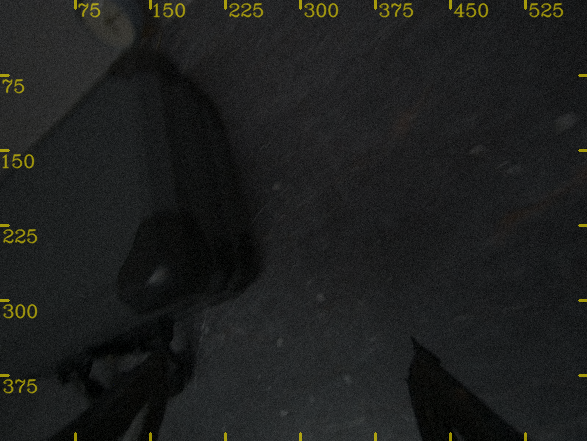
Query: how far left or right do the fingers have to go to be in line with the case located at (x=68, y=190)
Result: To line the gripper up with the case located at (x=68, y=190), it needs to move 19.7 cm to the left.
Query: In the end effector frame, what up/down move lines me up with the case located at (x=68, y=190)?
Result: To bring the jaws onto the case located at (x=68, y=190) vertically in the wrist view, the gripper should travel 1.5 cm up.
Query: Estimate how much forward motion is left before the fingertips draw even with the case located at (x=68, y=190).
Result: Only counting the approach direction, the case located at (x=68, y=190) is forward of the fingertip plane by 13.7 cm.
